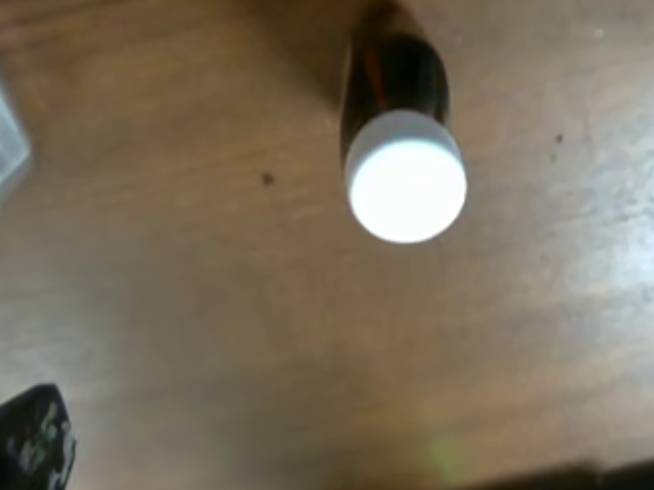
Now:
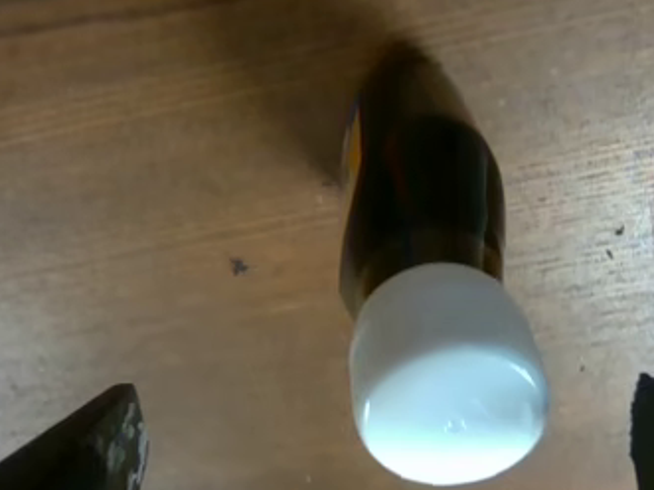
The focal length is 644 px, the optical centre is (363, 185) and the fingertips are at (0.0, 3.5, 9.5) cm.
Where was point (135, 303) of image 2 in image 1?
[188, 212]
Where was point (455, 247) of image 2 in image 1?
[410, 103]
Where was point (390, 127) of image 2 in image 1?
[369, 44]
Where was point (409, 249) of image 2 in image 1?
[381, 108]
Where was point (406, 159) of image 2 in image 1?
[380, 59]
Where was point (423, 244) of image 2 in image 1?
[390, 104]
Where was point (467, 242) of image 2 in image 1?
[418, 101]
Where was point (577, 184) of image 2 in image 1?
[524, 102]
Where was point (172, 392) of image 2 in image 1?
[215, 287]
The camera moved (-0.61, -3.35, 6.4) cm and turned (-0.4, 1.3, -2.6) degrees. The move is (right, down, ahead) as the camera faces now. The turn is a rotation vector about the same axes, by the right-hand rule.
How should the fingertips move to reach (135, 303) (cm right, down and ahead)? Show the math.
Match in image 1: (188, 212)
Lens distortion: small
Without the rotation = (188, 212) rotated by (0.4, -1.3, 2.6) degrees = (171, 199)
Disparity in y = 199 - 303 = -104 px
Pixels from centre = 199 - 185 = 14 px
Depth = (focal length * move down - pixels from centre * move ahead) / disparity = (644 * (-3.35) - 14 * 6.4) / (-104) = (-2157.4 - 89.6) / (-104) = -2247 / (-104) = 21.6 cm
Right of the camera = (x - centre x) * depth / focal length = (135 - 363) * 21.6 / 644 = -7.6 cm
Down from the camera = (y - centre y) * depth / focal length = (303 - 185) * 21.6 / 644 = 4.0 cm
From the fingertips = (right, down, depth) - fingertips = (-7.6, 4.0, 21.6) - (0.0, 3.5, 9.5) = (-7.6, 0.5, 12.1) cm
Between the fingers? no
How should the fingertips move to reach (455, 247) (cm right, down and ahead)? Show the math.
Match in image 1: (410, 103)
Lens distortion: small
Without the rotation = (410, 103) rotated by (0.4, -1.3, 2.6) degrees = (399, 100)
Disparity in y = 100 - 247 = -147 px
Pixels from centre = 100 - 185 = -85 px
Depth = (focal length * move down - pixels from centre * move ahead) / disparity = (644 * (-3.35) - (-85) * 6.4) / (-147) = (-2157.4 - (-544)) / (-147) = -1613.4 / (-147) = 11.0 cm
Right of the camera = (x - centre x) * depth / focal length = (455 - 363) * 11.0 / 644 = 1.6 cm
Down from the camera = (y - centre y) * depth / focal length = (247 - 185) * 11.0 / 644 = 1.1 cm
From the fingertips = (right, down, depth) - fingertips = (1.6, 1.1, 11.0) - (0.0, 3.5, 9.5) = (1.6, -2.4, 1.5) cm
Between the fingers? no
